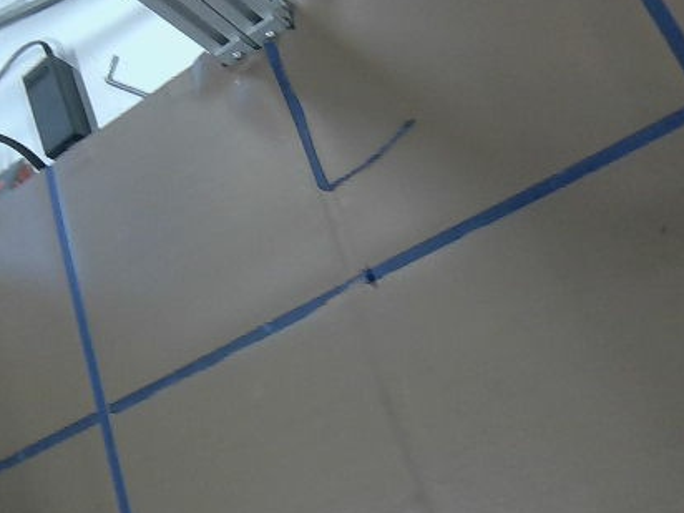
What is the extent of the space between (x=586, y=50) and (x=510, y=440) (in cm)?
24.8

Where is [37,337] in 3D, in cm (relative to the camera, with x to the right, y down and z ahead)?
(-26.6, 7.1, 66.4)

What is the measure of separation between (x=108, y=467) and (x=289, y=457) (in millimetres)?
167

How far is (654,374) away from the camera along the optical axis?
1.429ft

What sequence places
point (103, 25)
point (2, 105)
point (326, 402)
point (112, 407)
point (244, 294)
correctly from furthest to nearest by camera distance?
point (2, 105) → point (103, 25) → point (112, 407) → point (244, 294) → point (326, 402)

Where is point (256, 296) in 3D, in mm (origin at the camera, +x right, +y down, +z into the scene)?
(-63, 30, 567)

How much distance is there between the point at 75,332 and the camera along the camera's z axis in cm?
64.4

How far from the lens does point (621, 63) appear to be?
1.570 ft

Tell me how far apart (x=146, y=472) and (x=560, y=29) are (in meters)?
0.43

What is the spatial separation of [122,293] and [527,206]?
0.34 m

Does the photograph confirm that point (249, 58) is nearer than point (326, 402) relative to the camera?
No

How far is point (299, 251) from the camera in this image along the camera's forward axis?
0.56 metres

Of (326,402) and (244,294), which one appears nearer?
(326,402)

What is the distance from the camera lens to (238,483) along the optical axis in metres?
0.54

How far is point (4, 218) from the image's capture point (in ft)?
2.34

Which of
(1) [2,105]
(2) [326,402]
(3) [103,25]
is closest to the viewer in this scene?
(2) [326,402]

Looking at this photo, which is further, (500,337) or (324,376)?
(324,376)

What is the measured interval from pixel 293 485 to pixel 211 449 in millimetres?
73

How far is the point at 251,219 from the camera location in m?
0.58

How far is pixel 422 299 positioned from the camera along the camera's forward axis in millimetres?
508

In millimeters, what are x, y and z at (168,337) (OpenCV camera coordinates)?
(-136, 64, 598)

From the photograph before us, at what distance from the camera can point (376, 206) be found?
0.54 m

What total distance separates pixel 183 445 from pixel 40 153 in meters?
0.39
